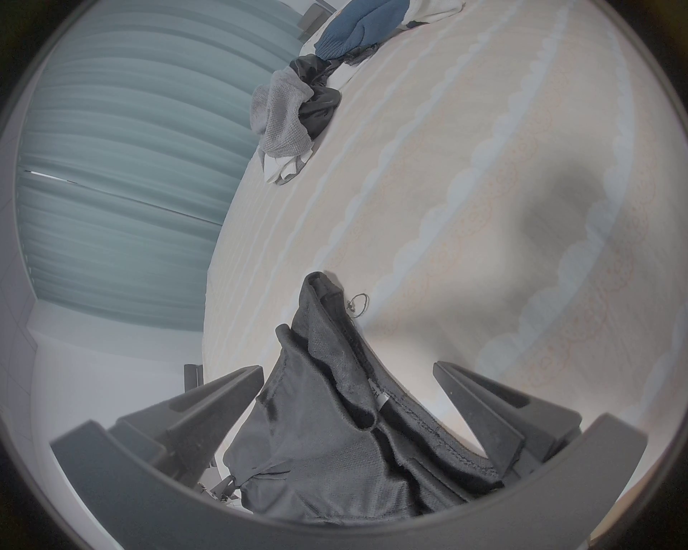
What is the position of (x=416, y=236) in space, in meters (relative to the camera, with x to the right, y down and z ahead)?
(0.047, -0.026, 0.115)

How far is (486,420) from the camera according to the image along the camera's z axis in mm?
45

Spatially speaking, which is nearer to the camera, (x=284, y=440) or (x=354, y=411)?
(x=354, y=411)

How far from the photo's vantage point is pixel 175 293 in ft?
5.024

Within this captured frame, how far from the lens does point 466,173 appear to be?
0.094m

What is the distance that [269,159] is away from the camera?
0.283 metres

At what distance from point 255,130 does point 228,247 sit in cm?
50.3

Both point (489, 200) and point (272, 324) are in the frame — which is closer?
point (489, 200)

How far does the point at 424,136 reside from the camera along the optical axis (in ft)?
0.391

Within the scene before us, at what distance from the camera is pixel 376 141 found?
158mm

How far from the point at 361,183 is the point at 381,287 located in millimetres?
99

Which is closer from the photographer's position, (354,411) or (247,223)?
(354,411)

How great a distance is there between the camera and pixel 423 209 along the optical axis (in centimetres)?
11.4

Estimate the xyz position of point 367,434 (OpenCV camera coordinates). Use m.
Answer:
(0.014, 0.095, 0.090)

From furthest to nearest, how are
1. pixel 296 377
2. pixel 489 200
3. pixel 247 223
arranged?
pixel 247 223, pixel 296 377, pixel 489 200

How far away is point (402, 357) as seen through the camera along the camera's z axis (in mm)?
107

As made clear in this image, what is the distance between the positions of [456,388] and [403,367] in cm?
4.1

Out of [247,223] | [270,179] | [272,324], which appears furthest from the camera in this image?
[247,223]

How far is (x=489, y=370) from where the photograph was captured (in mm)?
70

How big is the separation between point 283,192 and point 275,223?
0.196 feet

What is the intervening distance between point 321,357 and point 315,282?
0.062 meters

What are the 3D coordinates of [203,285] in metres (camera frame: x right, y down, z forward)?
(-1.462, 0.100, 1.653)

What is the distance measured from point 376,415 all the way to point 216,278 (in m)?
0.917
